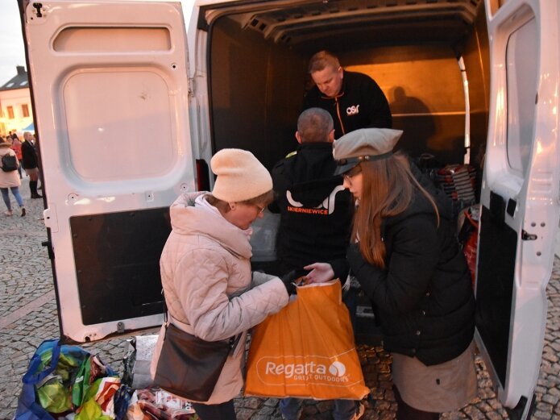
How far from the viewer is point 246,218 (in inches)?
70.7

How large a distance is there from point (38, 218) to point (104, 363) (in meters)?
7.84

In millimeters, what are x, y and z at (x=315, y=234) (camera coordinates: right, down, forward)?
(210, 148, 2570)

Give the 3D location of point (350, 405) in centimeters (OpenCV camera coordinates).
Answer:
(39, 110, 245)

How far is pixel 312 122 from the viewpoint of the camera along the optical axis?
2.53 m

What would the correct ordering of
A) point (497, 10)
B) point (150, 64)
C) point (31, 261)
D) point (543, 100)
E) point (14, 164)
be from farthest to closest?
point (14, 164) > point (31, 261) > point (150, 64) > point (497, 10) > point (543, 100)

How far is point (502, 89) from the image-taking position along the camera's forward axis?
6.99 feet

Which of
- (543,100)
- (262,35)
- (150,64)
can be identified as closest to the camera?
(543,100)

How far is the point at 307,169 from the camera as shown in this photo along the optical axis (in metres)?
2.54

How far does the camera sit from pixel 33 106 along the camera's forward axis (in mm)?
2316

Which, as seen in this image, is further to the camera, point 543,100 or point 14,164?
point 14,164

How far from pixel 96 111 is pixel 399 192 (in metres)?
1.73

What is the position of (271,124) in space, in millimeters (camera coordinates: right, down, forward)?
(-97, -929, 4710)

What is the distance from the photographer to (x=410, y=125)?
553 cm

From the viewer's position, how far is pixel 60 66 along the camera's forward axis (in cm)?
231

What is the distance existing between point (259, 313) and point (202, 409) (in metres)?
0.60

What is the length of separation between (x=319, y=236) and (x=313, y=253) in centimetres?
11

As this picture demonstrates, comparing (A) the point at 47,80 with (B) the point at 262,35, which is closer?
(A) the point at 47,80

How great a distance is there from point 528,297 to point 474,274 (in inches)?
29.6

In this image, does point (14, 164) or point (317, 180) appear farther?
point (14, 164)

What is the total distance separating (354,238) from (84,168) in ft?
5.23

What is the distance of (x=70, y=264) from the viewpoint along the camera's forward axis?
2.48 m

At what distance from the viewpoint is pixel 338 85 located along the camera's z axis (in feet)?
12.5
